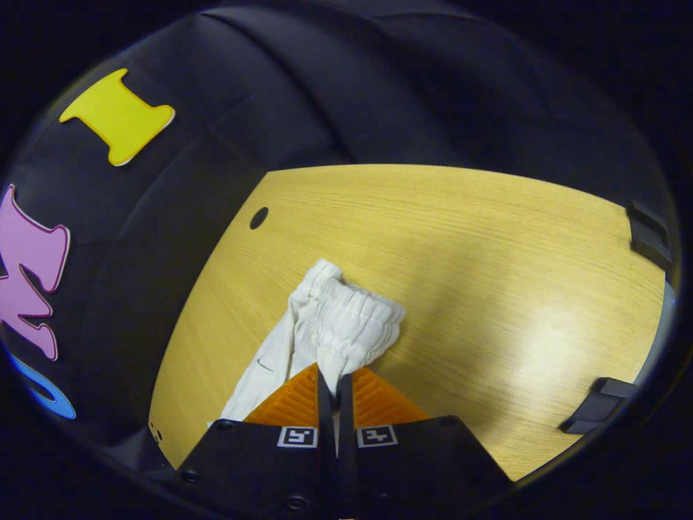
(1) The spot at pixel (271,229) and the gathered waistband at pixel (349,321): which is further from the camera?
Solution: The spot at pixel (271,229)
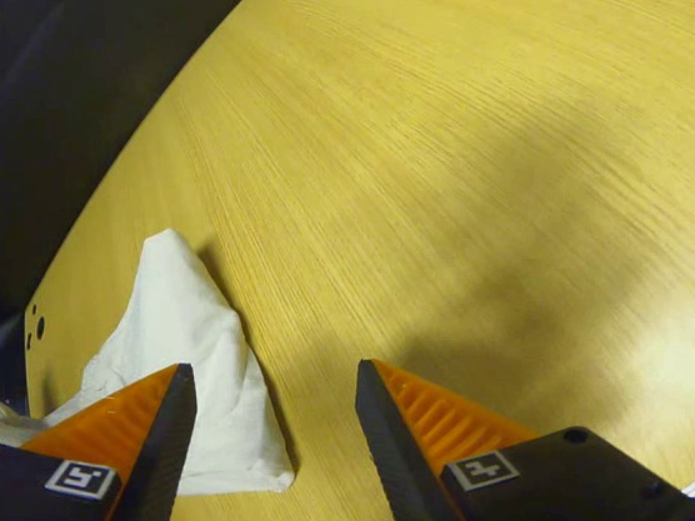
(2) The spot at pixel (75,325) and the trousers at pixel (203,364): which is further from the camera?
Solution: The spot at pixel (75,325)
